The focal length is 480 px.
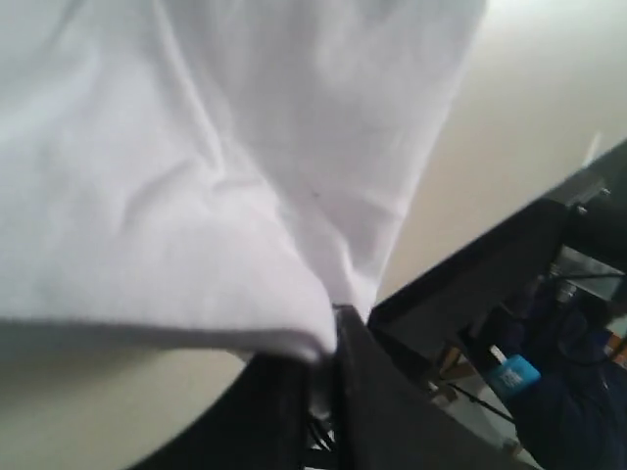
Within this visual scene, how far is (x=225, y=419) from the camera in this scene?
0.231 feet

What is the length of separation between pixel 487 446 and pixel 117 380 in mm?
145

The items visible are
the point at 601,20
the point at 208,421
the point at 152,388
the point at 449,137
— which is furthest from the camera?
the point at 601,20

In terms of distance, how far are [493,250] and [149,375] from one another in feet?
1.074

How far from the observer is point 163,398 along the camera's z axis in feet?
0.631

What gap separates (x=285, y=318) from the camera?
0.107 m

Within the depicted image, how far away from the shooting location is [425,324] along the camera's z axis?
1.232ft

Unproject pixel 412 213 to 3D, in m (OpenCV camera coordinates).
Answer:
(0.060, 0.000, 0.286)

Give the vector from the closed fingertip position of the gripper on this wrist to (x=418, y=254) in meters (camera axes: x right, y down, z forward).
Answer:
(0.068, -0.005, 0.195)

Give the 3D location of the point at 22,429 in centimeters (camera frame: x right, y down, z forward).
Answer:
(-9.1, 6.8, 15.3)

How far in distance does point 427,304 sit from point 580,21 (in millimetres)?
236

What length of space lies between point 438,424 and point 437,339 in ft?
1.191

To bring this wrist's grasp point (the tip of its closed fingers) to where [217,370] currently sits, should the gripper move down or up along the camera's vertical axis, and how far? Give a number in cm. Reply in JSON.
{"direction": "down", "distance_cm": 3.6}

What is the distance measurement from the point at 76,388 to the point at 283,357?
0.107 m

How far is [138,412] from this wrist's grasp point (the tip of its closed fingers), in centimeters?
10.4

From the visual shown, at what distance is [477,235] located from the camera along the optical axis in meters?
0.383

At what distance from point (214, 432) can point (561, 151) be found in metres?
0.475

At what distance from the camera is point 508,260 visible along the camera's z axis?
0.474 meters

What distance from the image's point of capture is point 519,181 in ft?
1.333

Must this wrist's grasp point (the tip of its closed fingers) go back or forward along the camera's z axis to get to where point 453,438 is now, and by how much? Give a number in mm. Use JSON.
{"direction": "back", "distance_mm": 55}

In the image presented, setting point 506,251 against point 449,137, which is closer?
point 449,137

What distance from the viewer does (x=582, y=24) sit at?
0.364m

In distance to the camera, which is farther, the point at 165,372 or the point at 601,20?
the point at 601,20

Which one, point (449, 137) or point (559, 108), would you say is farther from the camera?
point (559, 108)

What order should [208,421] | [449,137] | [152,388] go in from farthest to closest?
[449,137], [152,388], [208,421]

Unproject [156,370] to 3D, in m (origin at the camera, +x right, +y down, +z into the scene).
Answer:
(-0.059, 0.060, 0.184)

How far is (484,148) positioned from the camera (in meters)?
0.324
